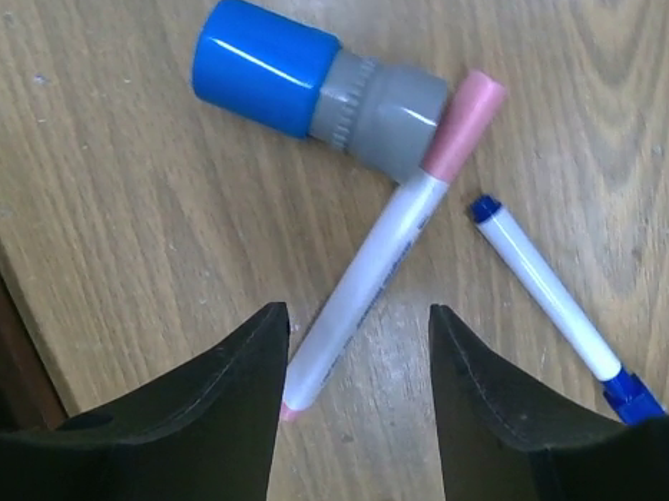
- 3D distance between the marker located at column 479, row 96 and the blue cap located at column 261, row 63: 2.2 inches
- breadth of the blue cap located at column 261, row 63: 1.2 inches
